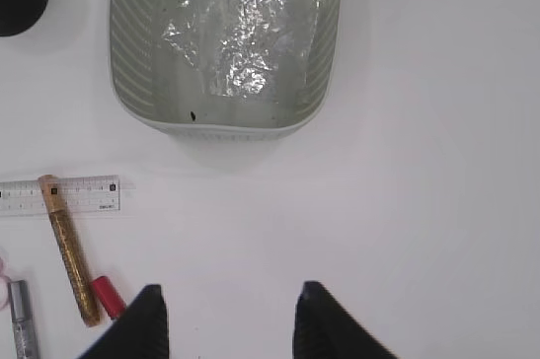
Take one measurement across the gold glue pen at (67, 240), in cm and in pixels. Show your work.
Physical span ~ 13.1 cm
Edge pixels: (46, 175), (94, 324)
Span in pixels = sqrt((94 - 46)**2 + (324 - 175)**2) = 157 px
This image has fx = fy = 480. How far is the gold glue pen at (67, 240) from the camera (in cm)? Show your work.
Depth = focal length * physical span / span in pixels = 480 * 13.1 / 157 = 40.1 cm
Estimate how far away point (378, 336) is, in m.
0.395
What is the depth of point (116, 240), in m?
0.409
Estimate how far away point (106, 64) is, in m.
0.424
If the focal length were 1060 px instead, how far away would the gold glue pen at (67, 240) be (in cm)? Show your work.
Depth = focal length * physical span / span in pixels = 1060 * 13.1 / 157 = 88.4 cm
